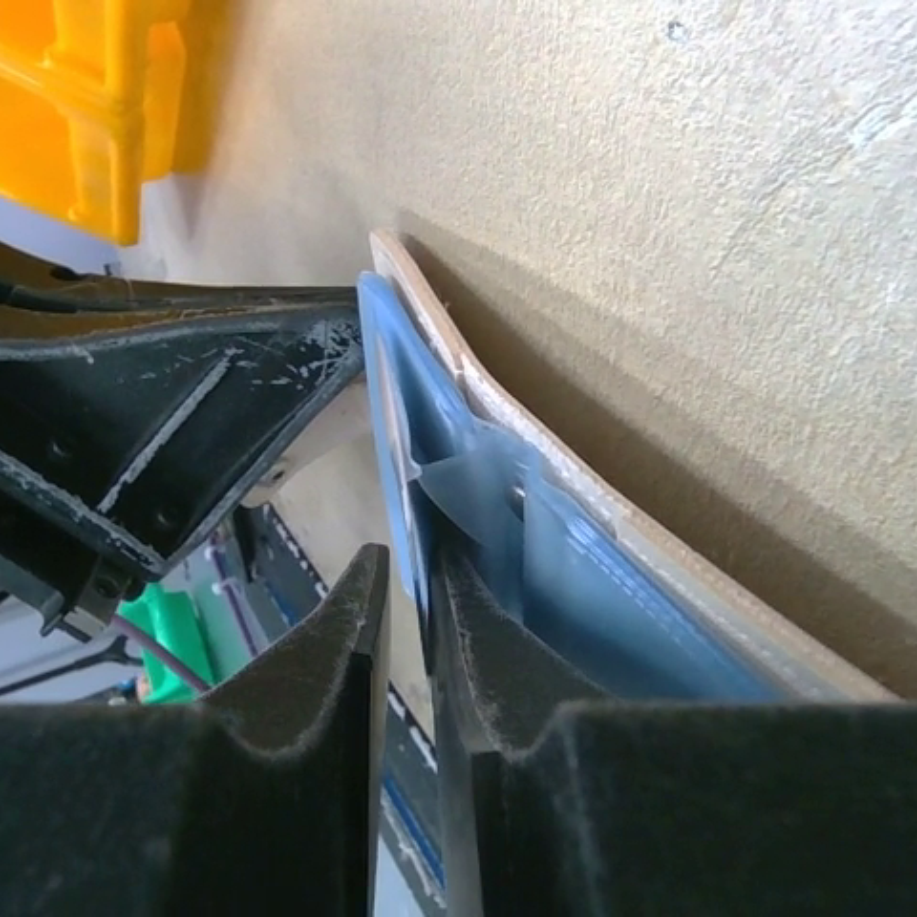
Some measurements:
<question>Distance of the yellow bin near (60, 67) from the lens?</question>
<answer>25.0 cm</answer>
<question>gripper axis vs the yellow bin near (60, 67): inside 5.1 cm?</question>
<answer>No</answer>
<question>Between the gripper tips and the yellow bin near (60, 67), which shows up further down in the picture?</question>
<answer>The gripper tips</answer>
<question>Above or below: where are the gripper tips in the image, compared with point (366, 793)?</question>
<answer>Above</answer>
